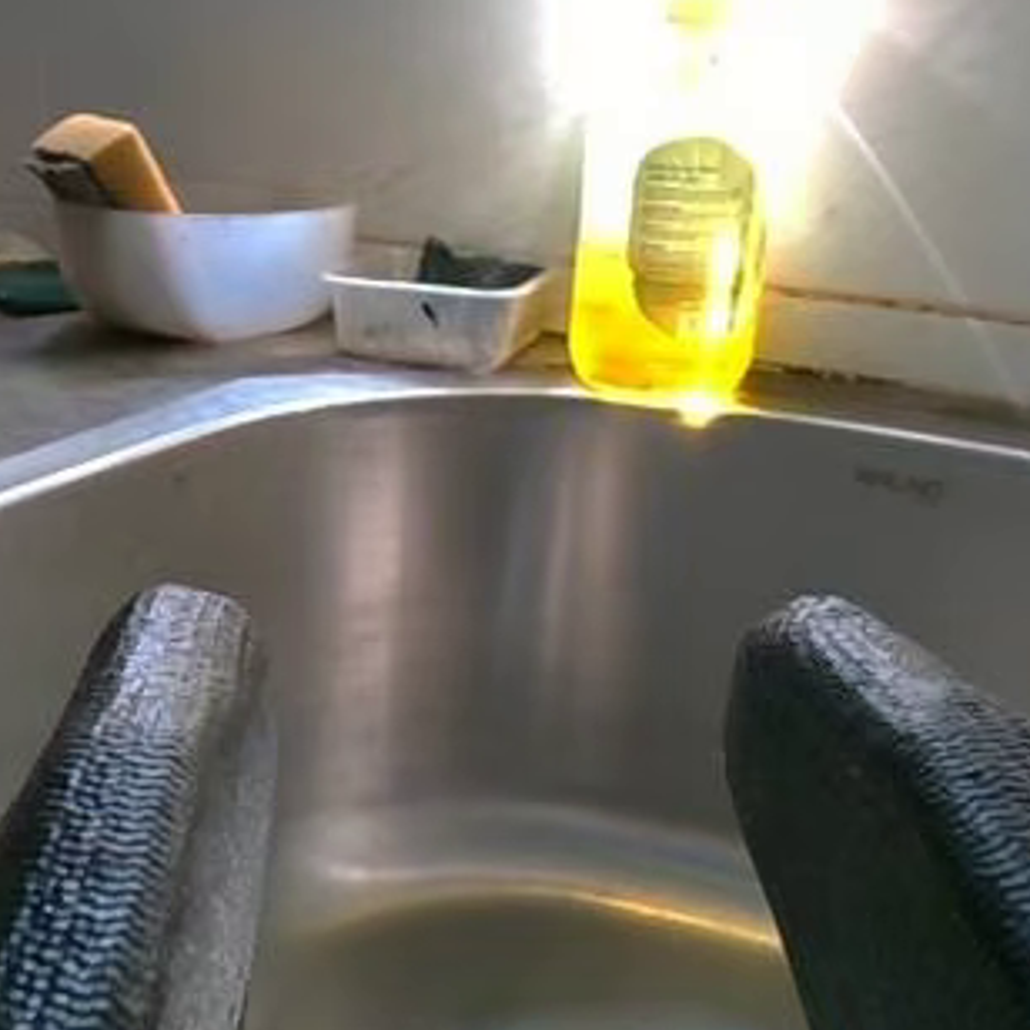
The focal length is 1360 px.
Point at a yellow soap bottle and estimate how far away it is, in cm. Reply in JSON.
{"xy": [670, 212], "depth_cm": 47.8}
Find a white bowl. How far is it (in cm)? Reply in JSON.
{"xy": [209, 279], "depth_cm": 54.1}
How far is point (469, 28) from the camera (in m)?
0.576
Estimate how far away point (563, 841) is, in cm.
53.2
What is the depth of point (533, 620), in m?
0.523
